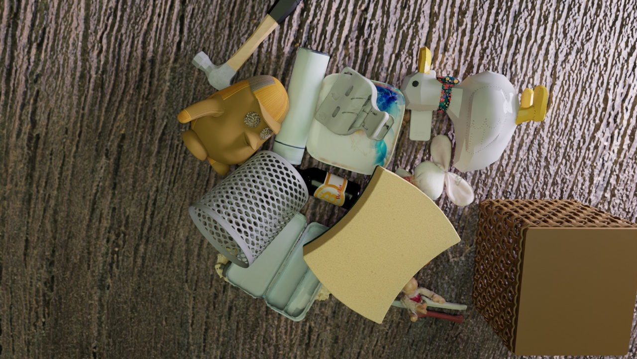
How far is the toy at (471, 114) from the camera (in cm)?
90.0
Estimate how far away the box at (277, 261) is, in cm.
94.3
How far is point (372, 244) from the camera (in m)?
0.83
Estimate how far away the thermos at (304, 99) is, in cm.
92.8
